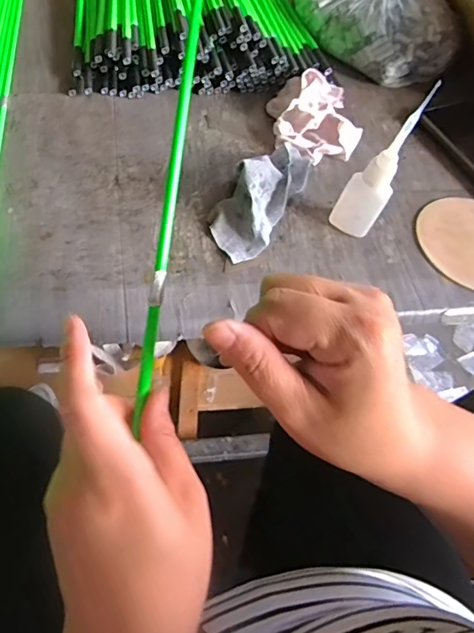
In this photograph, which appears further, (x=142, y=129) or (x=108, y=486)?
(x=142, y=129)

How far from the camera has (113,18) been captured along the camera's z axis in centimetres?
48.8

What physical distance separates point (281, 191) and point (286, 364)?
0.822 ft

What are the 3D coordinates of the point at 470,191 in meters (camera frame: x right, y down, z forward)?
(0.225, -0.126, 0.505)

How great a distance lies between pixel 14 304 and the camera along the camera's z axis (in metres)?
0.355

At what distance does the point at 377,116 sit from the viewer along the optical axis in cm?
53.6

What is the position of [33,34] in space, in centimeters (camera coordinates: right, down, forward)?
(-23.7, -32.9, 51.0)

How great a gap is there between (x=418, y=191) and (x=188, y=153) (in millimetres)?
228

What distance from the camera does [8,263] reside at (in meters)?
0.370

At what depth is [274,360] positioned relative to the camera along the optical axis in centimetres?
21.1

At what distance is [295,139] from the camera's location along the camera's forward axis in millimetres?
480

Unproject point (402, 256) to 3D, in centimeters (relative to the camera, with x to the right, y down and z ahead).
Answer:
(14.2, -5.6, 45.0)

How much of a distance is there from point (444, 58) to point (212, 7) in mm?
266

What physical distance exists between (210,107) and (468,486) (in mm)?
416

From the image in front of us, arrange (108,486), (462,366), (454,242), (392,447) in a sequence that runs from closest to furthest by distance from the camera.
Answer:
(108,486), (392,447), (454,242), (462,366)

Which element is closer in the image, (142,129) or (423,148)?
(142,129)

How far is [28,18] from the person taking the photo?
1.710ft

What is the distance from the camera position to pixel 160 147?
1.509 feet

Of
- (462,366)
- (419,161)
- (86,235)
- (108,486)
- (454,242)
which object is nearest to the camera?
(108,486)

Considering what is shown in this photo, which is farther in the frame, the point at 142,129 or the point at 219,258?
the point at 142,129

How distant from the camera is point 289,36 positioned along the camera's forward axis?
0.539 meters

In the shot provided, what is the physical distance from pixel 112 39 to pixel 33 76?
9.6 cm

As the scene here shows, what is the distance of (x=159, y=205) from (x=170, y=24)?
0.714 ft
